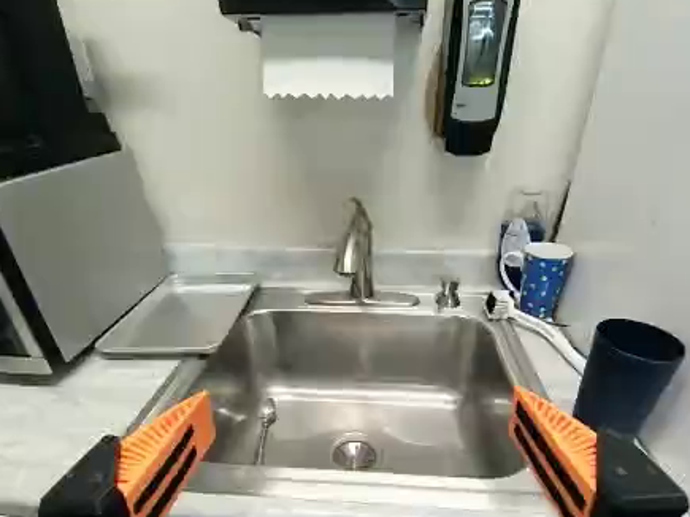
What's the camera-distance offset of point (452, 137) beyond point (200, 414)?
a: 1086 millimetres
b: 567 millimetres
c: 296 millimetres
d: 155 millimetres
b
Quick one: depth of point (560, 197)?
a: 809 millimetres
b: 1779 millimetres
a
Can you tell how much farther the camera is from point (598, 210) than from point (641, 378)?
a: 383 millimetres
b: 556 millimetres
c: 264 millimetres
d: 807 millimetres
c
Tell me how far into the scene point (59, 446) sits, measured from the camera.
a: 1903 millimetres
b: 3696 millimetres
c: 980 millimetres
d: 505 millimetres
d
